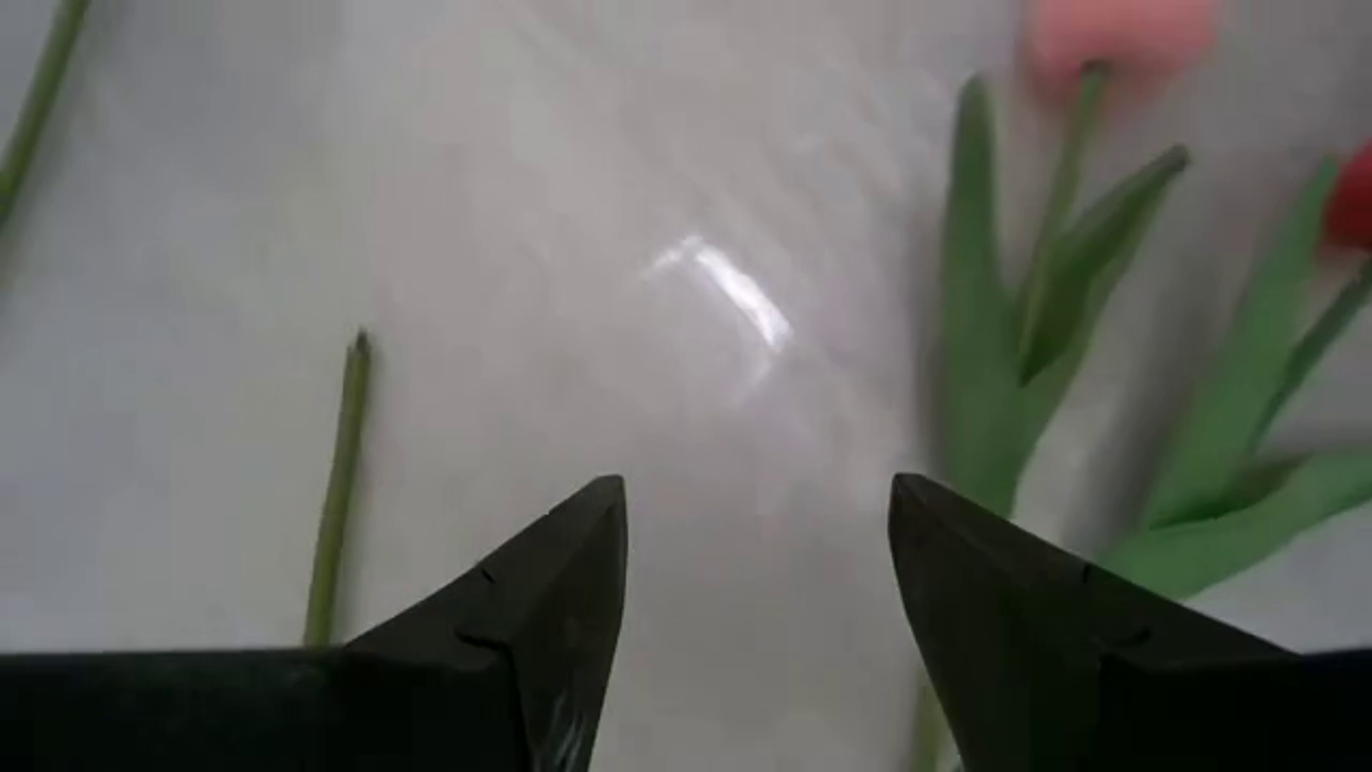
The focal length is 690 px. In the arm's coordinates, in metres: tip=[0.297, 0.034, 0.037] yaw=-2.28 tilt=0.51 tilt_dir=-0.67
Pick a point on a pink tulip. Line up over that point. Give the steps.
Pink tulip: at (1115, 39)
Going straight down, the gripper lands at: (748, 503)
Gap right in the picture ≈ 0.074 m
Gap up in the picture ≈ 0.092 m
Picture right, in the arm's axes = (cos(yaw), sin(yaw)) = (cos(-2.28), sin(-2.28)) = (-0.651, -0.759)
Picture up, in the arm's axes = (-sin(yaw), cos(yaw)) = (0.759, -0.651)
Move = gap right · picture right + gap up · picture up = 0.074 · (-0.651, -0.759) + 0.092 · (0.759, -0.651) = (0.022, -0.116) m
Target = tip + move = (0.297, 0.034) + (0.022, -0.116) = (0.319, -0.082) m
Length of the move = √(0.022² + (-0.116)²) = 0.118 m
Lined up to begin with (within 0.02 m)? 0.118 ≥ 0.02, so no
